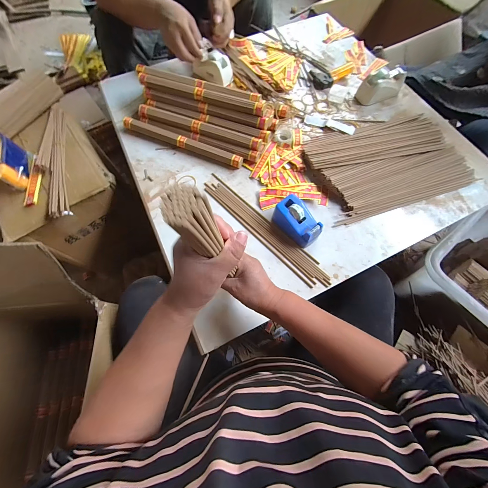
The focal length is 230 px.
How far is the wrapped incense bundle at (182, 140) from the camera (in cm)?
55.8
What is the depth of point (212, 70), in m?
0.611
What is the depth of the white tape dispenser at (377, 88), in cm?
61.1
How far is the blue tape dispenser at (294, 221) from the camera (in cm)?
46.2
